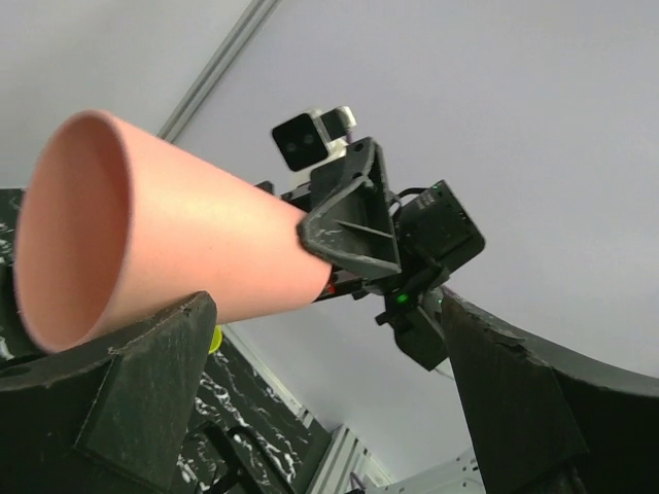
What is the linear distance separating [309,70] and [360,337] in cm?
54.8

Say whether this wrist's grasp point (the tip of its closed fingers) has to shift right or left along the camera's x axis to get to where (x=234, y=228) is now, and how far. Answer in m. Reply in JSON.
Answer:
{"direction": "left", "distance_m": 0.035}

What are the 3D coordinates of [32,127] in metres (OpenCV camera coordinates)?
(-0.471, -0.195, 0.626)

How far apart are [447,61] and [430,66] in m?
0.029

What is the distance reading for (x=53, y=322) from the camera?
0.147 m

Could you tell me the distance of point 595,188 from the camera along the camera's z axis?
2.238 ft

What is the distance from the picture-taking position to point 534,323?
74.9cm

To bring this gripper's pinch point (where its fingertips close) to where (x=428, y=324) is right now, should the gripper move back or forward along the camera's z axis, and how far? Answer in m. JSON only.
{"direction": "forward", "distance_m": 0.204}

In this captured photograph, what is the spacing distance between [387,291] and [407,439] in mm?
627

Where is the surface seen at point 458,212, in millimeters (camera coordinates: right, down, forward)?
(106, -32, 334)

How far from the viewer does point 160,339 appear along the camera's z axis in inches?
4.08

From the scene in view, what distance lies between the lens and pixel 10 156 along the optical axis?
64.0 centimetres

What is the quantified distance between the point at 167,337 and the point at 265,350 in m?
0.835

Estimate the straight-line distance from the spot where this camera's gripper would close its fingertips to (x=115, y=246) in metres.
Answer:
0.095

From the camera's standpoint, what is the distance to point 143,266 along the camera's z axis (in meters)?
0.117

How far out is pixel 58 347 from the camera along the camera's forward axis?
13.7 centimetres

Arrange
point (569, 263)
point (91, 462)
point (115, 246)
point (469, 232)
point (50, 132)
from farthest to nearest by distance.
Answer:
point (569, 263), point (50, 132), point (469, 232), point (115, 246), point (91, 462)

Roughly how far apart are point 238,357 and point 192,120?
51.1cm

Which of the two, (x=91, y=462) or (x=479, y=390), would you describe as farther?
(x=479, y=390)

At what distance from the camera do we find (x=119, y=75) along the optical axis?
2.193ft

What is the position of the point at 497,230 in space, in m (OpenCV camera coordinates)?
(0.307, -0.038, 0.737)

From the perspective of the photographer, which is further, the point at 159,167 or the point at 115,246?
the point at 115,246

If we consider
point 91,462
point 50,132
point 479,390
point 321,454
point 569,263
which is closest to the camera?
point 91,462

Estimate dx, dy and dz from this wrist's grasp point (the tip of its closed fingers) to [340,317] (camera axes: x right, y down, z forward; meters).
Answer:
(0.022, 0.122, 0.702)

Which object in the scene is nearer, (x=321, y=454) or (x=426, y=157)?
(x=426, y=157)

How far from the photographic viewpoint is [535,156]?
0.697 metres

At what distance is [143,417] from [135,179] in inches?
2.54
